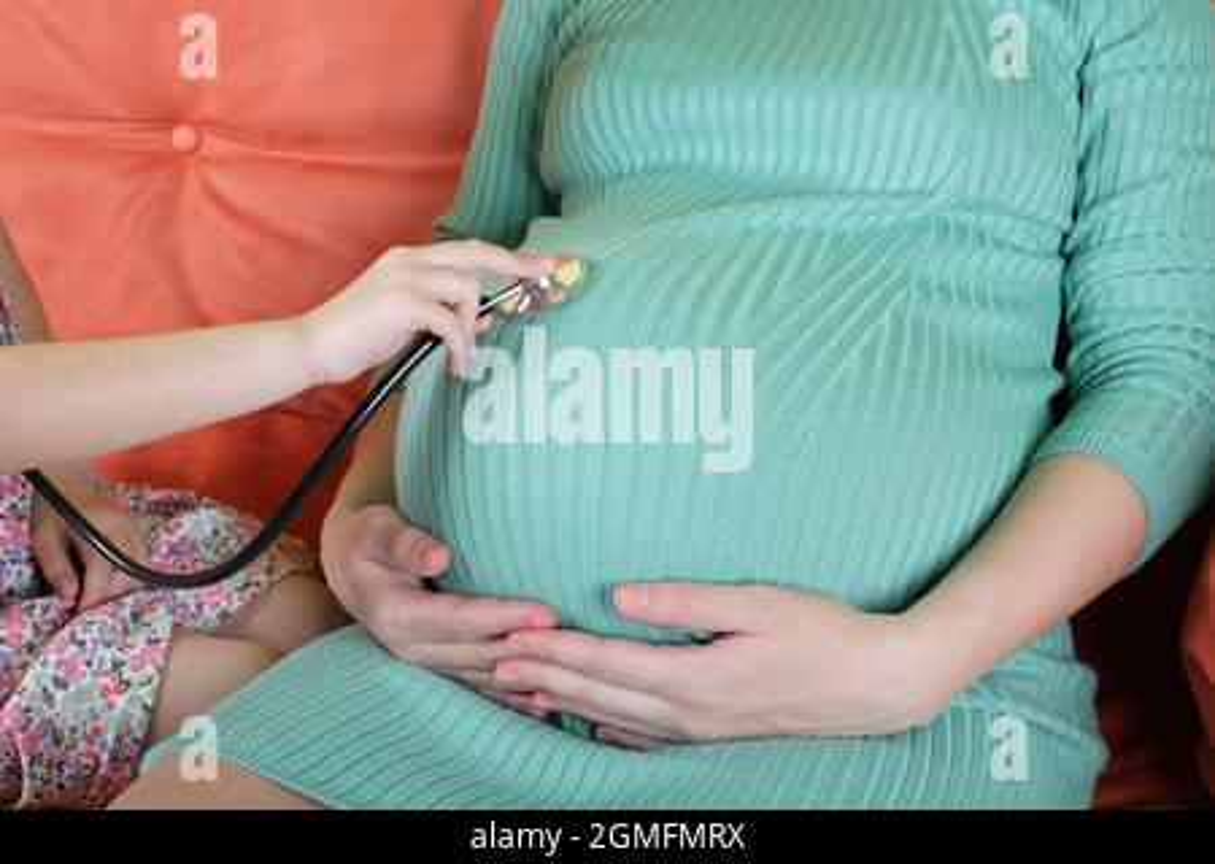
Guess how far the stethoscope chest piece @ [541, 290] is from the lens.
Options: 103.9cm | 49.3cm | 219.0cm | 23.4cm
103.9cm

